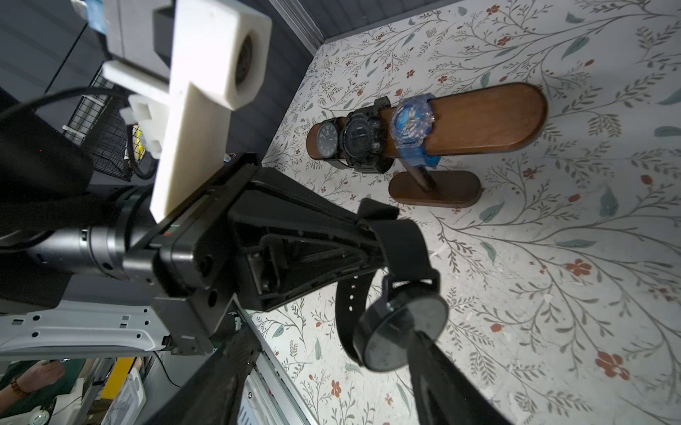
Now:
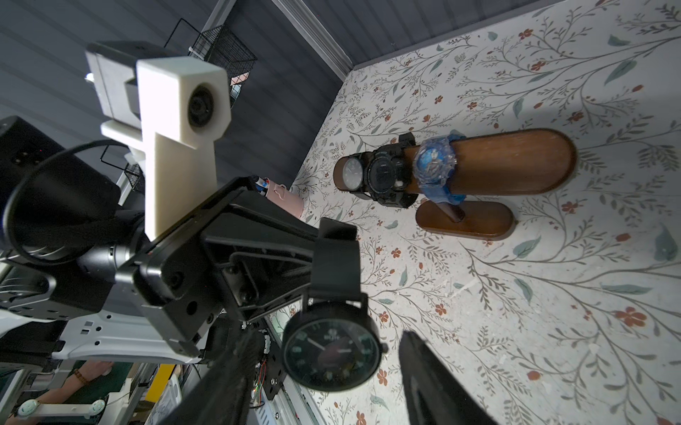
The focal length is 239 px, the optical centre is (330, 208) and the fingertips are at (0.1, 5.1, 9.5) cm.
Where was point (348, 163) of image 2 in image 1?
[322, 129]
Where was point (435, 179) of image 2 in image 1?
[412, 138]
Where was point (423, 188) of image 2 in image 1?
[401, 148]
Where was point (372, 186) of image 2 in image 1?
[348, 150]
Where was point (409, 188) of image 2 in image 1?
[386, 151]
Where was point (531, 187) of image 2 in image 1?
[505, 141]
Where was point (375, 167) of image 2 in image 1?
[351, 130]
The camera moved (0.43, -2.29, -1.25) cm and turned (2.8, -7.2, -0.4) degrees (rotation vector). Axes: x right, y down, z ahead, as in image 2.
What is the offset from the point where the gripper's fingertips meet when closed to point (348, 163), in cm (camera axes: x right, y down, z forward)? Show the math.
Match in image 1: (322, 129)
Lens distortion: small, but non-square pixels can throw off triangulation
Depth by eye: about 31.4 cm
Right of the camera: about 2.5 cm
Down from the camera: about -5.6 cm
From the fingertips = (right, down, depth) - fingertips = (2.5, -5.6, 31.4) - (0.1, 5.1, 9.5) = (2.4, -10.7, 21.9) cm
Would closing now pinch that exact spot? no
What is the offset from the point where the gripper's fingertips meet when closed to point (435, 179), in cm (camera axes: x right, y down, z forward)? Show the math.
Match in image 1: (412, 138)
Lens distortion: small, but non-square pixels can throw off triangulation
Depth by eye: about 21.6 cm
Right of the camera = (x - centre x) * depth / focal length = (435 - 330) * 21.6 / 239 = 9.5 cm
Down from the camera = (y - centre y) * depth / focal length = (179 - 208) * 21.6 / 239 = -2.6 cm
From the fingertips = (right, down, depth) - fingertips = (9.5, -2.6, 21.6) - (0.1, 5.1, 9.5) = (9.4, -7.7, 12.1) cm
Would closing now pinch that exact spot? no
